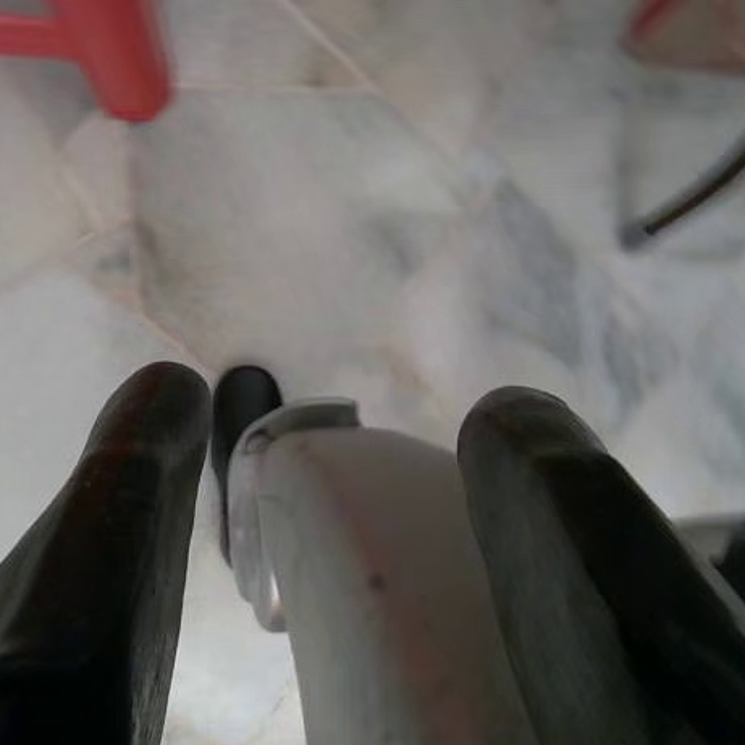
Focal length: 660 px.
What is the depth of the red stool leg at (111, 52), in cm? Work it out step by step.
Physical span ≈ 6.4 cm
Opposite edges: (83, 67), (157, 30)
Span in pixels = √((157 - 83)² + (67 - 30)²) = 83 px
Depth = focal length · physical span / span in pixels = 660 · 6.4 / 83 = 50.9 cm
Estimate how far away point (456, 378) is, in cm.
65.9
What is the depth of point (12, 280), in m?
0.599
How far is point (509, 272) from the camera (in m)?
0.661
